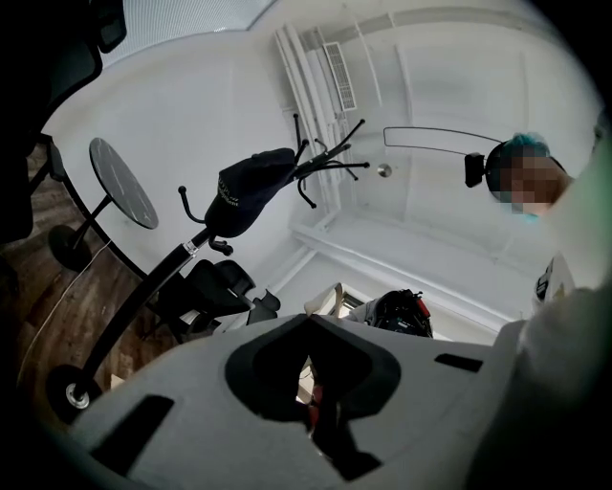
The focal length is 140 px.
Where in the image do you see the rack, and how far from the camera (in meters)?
(192, 254), 0.312 meters

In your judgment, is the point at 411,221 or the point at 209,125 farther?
the point at 411,221

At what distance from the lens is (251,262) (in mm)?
2087

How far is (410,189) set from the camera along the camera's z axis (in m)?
1.802

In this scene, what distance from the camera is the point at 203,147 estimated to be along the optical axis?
1161 millimetres

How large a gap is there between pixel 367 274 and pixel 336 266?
549 millimetres

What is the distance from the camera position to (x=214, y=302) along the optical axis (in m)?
0.887

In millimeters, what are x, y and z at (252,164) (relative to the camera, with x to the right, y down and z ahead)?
(-107, -160, 258)

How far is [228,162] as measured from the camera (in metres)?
1.406

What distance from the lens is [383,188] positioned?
2129 millimetres

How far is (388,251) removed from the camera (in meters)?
1.937

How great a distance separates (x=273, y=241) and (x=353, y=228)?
53.55 inches

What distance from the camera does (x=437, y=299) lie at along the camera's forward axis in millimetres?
1114

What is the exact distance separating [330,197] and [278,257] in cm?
138.2

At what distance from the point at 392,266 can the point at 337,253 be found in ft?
2.440

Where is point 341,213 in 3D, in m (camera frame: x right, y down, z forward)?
(0.676, -0.575, 2.677)

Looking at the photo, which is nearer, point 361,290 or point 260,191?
point 260,191

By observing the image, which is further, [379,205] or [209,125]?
[379,205]
